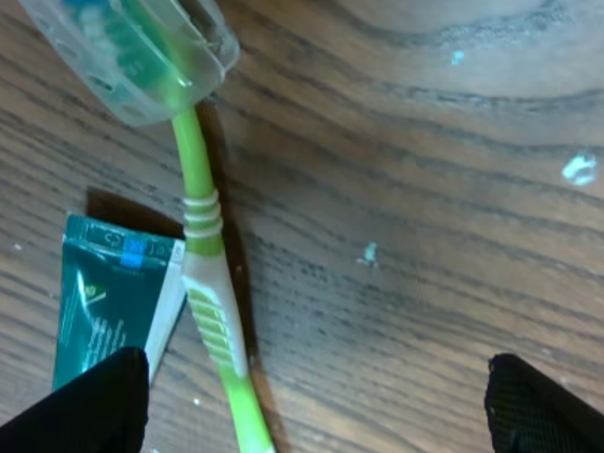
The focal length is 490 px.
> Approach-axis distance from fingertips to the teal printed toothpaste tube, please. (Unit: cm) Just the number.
3.0
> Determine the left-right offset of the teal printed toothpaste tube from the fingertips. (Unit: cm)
left: 5.1
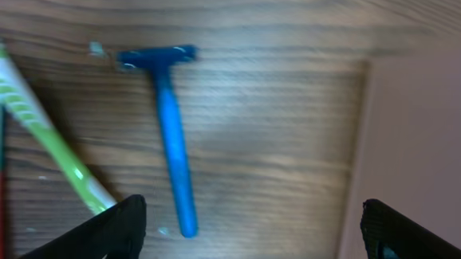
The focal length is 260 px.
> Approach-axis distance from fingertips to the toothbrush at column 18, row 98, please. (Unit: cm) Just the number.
4.6
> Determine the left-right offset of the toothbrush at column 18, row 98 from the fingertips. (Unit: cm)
left: 11.6
